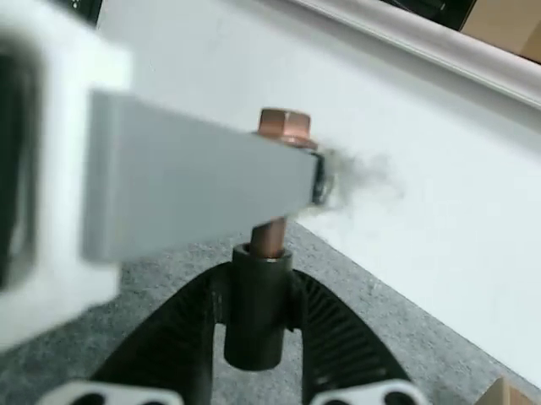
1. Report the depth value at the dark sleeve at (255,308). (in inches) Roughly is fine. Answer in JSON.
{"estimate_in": 4}
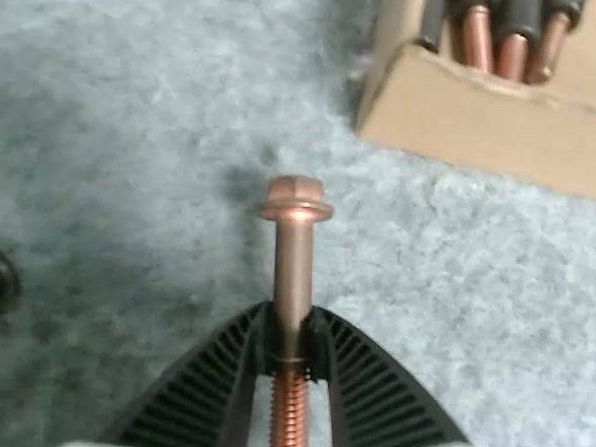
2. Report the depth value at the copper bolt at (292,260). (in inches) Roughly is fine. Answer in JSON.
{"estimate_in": 5}
